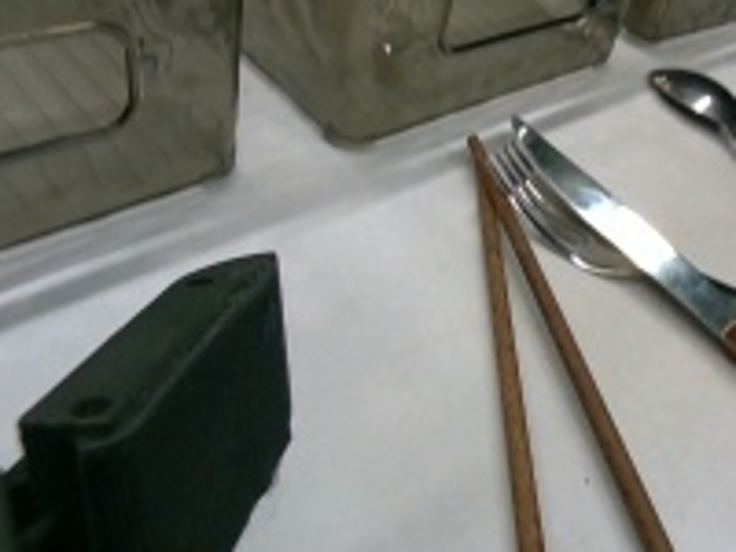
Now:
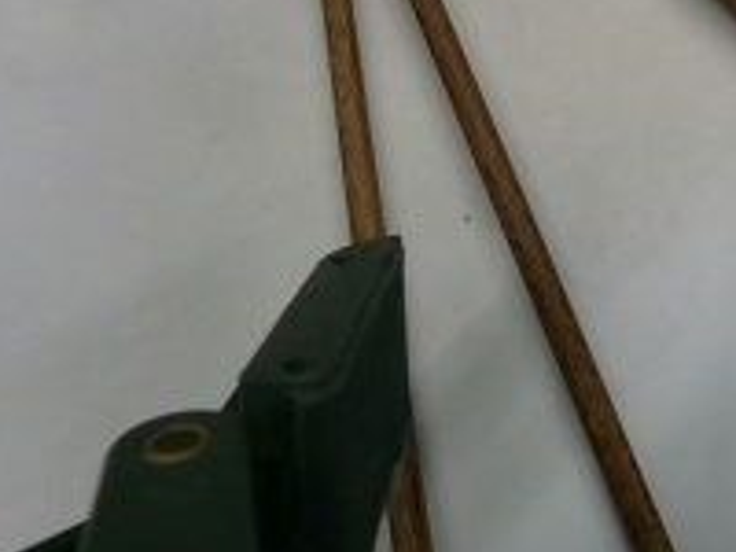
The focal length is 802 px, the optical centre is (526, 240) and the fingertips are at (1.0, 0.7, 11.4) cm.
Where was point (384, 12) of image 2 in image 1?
[533, 344]
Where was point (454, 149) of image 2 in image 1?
[579, 431]
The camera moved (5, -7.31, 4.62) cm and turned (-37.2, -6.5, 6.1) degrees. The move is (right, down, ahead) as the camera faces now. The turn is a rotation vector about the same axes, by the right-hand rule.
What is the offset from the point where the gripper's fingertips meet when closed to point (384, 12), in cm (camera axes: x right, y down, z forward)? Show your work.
Same point in image 1: (533, 344)
Lens distortion: small
Without the rotation = (533, 344) rotated by (37.2, 6.5, -6.1) degrees = (617, -228)
Shift in y = -228 - 12 = -240 px
Pixels from centre = -228 - 240 = -468 px
Depth = (focal length × move down - pixels from centre × move ahead) / shift = (802 × (-7.31) - (-468) × 4.62) / (-240) = (-5862.62 - (-2162.16)) / (-240) = -3700.46 / (-240) = 15.4 cm
Right of the camera = (x - centre x) × depth / focal length = (384 - 526) × 15.4 / 802 = -2.7 cm
Down from the camera = (y - centre y) × depth / focal length = (12 - 240) × 15.4 / 802 = -4.4 cm
Offset = (right, down, depth) - fingertips = (-2.7, -4.4, 15.4) - (1.0, 0.7, 11.4) = (-3.7, -5.1, 4.0) cm
Between the fingers? no
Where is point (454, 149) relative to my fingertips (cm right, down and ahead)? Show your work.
Same point in image 1: (579, 431)
Lens distortion: small
Without the rotation = (579, 431) rotated by (37.2, 6.5, -6.1) degrees = (673, -128)
Shift in y = -128 - 149 = -277 px
Pixels from centre = -128 - 240 = -368 px
Depth = (focal length × move down - pixels from centre × move ahead) / shift = (802 × (-7.31) - (-368) × 4.62) / (-277) = (-5862.62 - (-1700.16)) / (-277) = -4162.46 / (-277) = 15.0 cm
Right of the camera = (x - centre x) × depth / focal length = (454 - 526) × 15.0 / 802 = -1.3 cm
Down from the camera = (y - centre y) × depth / focal length = (149 - 240) × 15.0 / 802 = -1.7 cm
Offset = (right, down, depth) - fingertips = (-1.3, -1.7, 15.0) - (1.0, 0.7, 11.4) = (-2.3, -2.4, 3.6) cm
Between the fingers? no
